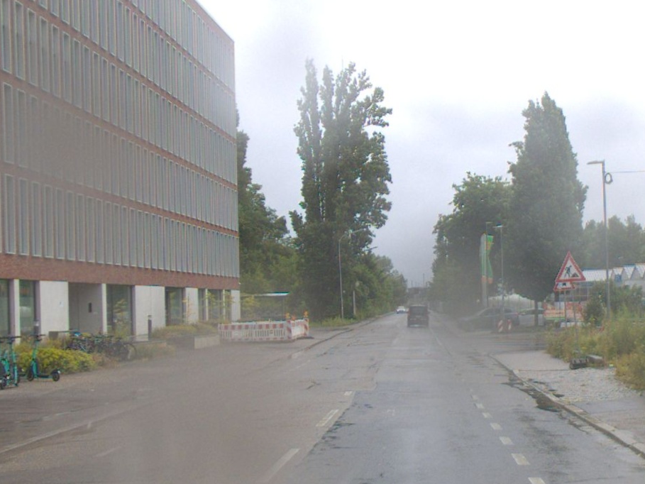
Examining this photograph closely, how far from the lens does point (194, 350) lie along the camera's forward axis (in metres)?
57.0

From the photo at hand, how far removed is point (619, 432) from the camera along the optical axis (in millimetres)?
15123

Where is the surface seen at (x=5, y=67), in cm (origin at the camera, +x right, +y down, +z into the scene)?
(-1231, -648, 4695)

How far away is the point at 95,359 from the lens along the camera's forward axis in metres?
39.0

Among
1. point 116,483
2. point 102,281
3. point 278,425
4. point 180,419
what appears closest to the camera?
point 116,483

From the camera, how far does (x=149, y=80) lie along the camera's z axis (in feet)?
219

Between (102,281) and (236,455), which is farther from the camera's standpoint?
(102,281)

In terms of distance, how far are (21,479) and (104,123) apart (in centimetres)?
4699

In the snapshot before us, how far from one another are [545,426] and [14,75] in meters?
24.7

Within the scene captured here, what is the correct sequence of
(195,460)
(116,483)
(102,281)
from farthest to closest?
1. (102,281)
2. (195,460)
3. (116,483)

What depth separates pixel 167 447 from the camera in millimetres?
14979

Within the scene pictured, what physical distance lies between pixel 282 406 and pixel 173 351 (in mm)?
29312

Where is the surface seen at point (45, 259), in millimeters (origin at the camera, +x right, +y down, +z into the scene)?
(-11609, 747, 50055)

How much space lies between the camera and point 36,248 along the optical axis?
1943 inches

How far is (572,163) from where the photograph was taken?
72782 mm

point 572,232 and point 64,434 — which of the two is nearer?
point 64,434

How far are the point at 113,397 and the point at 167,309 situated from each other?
42.9 m

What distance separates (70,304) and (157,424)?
129ft

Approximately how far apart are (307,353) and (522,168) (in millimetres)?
17955

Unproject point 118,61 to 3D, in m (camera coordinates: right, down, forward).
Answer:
(-10.41, -8.82, 61.19)

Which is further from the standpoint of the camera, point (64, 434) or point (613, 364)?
point (613, 364)

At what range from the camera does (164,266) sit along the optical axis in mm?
68198

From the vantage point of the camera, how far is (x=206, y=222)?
79223 millimetres
